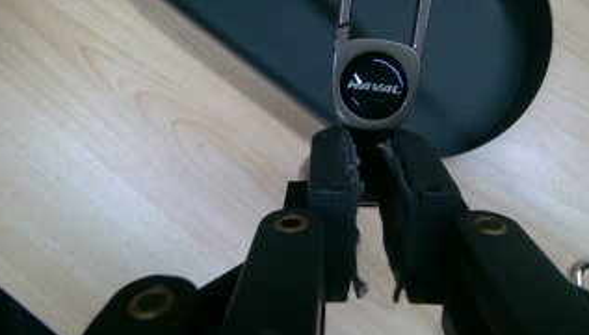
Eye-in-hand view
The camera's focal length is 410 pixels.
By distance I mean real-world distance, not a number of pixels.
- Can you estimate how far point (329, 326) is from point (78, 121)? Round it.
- 20 centimeters.
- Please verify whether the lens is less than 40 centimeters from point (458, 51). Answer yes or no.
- Yes.
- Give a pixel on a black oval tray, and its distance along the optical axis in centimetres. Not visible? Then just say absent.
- (248, 8), 26 centimeters
